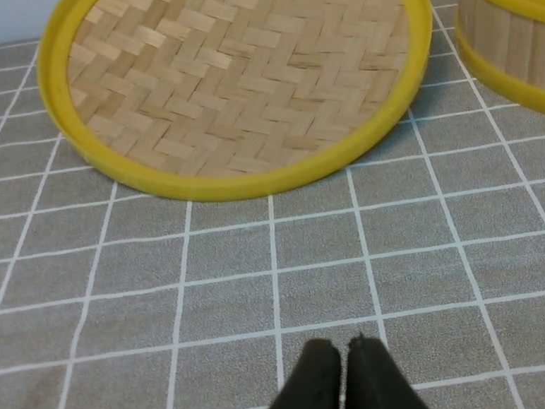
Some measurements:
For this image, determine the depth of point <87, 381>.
~11 inches
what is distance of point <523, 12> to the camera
~15 inches
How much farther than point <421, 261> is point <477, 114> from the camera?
~4 inches
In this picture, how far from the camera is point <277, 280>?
~13 inches
